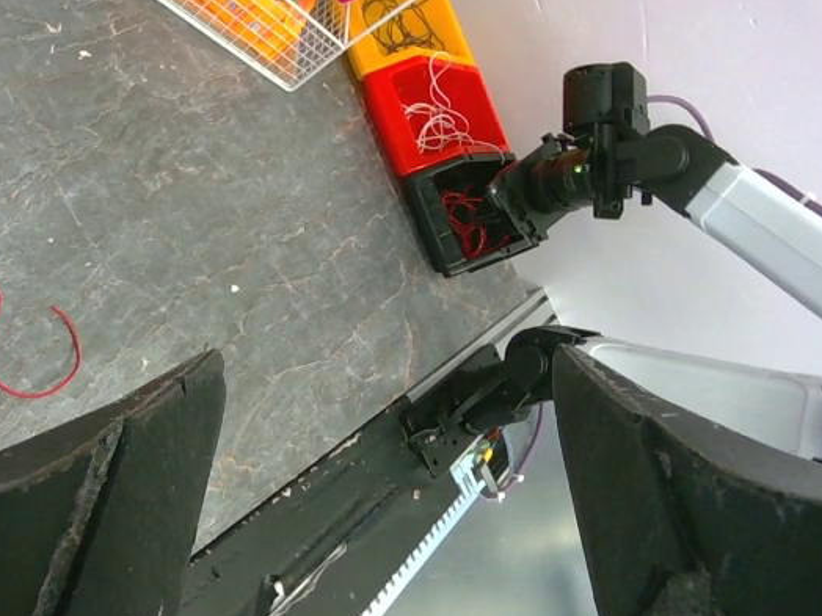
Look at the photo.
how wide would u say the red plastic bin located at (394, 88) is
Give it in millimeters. Probably around 122mm.
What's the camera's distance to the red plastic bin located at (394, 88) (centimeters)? That's 67.6cm.
